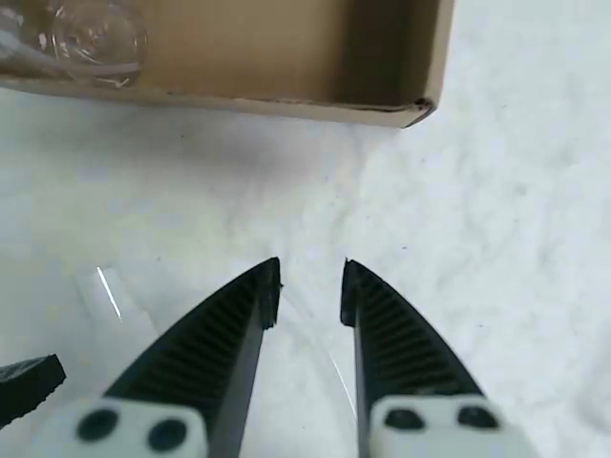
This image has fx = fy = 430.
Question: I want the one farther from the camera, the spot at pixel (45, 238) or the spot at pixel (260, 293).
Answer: the spot at pixel (45, 238)

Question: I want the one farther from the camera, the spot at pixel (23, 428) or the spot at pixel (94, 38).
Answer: the spot at pixel (23, 428)

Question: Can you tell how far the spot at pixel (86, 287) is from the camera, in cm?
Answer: 19.2 cm

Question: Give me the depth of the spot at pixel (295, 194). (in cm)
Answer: 17.8 cm

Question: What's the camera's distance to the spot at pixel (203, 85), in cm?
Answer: 17.6 cm

